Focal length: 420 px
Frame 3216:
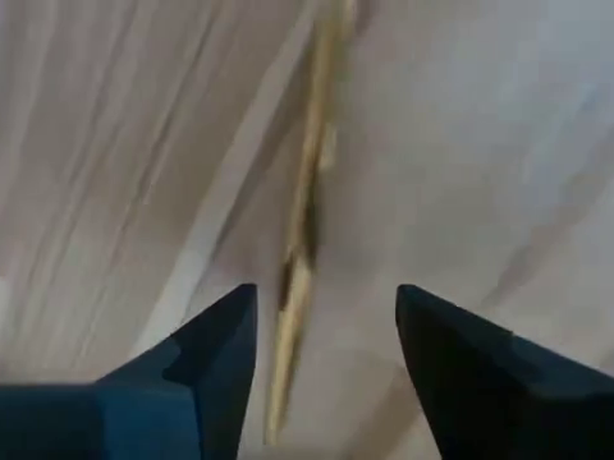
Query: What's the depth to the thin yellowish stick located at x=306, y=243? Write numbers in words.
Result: ten centimetres
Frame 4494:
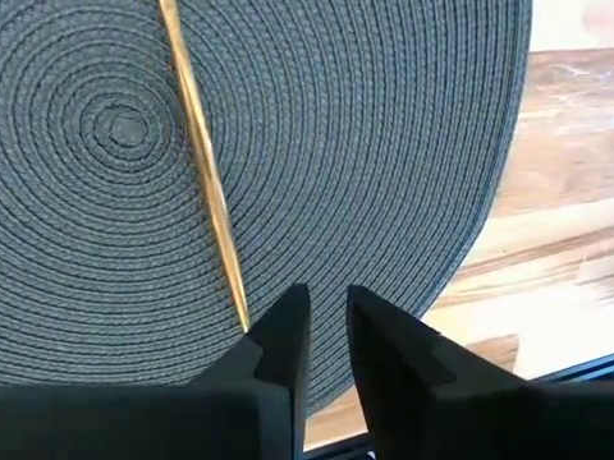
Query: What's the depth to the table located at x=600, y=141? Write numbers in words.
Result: twenty-four centimetres
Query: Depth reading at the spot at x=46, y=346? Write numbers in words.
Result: seventeen centimetres
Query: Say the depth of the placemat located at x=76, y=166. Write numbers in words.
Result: fifteen centimetres
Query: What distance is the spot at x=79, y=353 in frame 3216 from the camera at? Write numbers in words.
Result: eleven centimetres
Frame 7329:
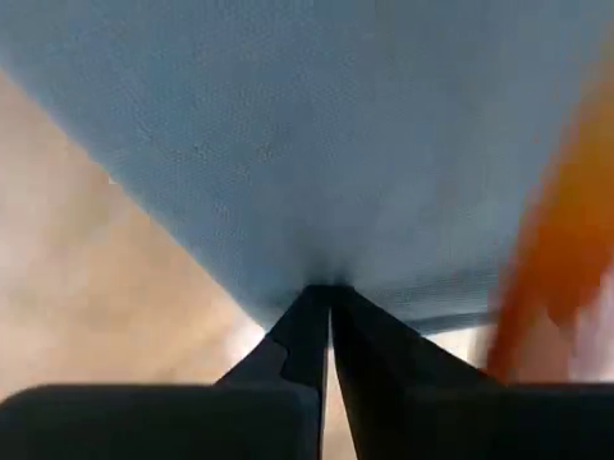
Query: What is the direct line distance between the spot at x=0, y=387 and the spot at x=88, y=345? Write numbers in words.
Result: four centimetres
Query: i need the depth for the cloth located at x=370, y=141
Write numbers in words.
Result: ten centimetres
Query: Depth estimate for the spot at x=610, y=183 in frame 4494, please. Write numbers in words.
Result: twenty-six centimetres
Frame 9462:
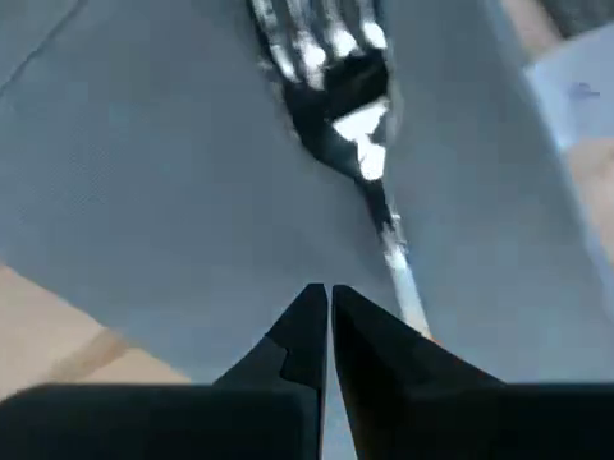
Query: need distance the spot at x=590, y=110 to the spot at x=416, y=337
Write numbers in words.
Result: eight centimetres
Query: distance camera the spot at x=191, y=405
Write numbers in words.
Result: three centimetres
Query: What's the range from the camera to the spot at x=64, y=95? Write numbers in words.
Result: nine centimetres
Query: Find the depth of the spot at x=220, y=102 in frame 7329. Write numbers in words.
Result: eight centimetres
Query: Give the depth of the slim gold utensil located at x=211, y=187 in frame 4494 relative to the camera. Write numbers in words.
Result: seventeen centimetres
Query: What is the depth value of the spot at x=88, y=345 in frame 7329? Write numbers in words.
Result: eleven centimetres
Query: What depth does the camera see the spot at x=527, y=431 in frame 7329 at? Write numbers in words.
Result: four centimetres
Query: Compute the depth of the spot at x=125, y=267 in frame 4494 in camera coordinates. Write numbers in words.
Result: seventeen centimetres
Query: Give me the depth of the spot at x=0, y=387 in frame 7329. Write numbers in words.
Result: twelve centimetres
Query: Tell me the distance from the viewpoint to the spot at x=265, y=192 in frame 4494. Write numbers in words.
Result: eighteen centimetres
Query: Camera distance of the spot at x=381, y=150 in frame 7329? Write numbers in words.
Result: ten centimetres
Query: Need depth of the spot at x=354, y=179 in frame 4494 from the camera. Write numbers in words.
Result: nineteen centimetres
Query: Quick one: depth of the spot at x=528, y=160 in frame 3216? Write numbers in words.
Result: ten centimetres
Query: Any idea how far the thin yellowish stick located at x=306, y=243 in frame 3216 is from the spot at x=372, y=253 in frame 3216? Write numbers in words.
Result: two centimetres
